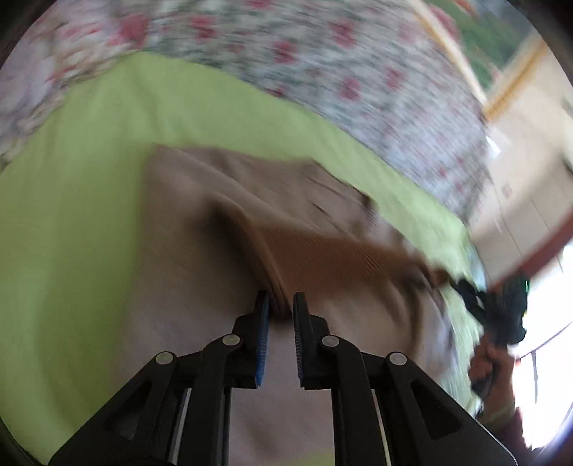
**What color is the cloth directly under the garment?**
Green

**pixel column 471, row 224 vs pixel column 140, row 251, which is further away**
pixel column 471, row 224

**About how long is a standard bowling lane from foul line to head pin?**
About 60 feet (18 m)

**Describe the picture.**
A black gripper reaches over a brownish-beige garment on a green cloth, with floral fabric behind it and a hand with another dark gripper at the right.

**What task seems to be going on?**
Someone seems to be folding or arranging a garment with hand-held grippers.

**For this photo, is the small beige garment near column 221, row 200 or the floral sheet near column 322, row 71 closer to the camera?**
I'd say the small beige garment.

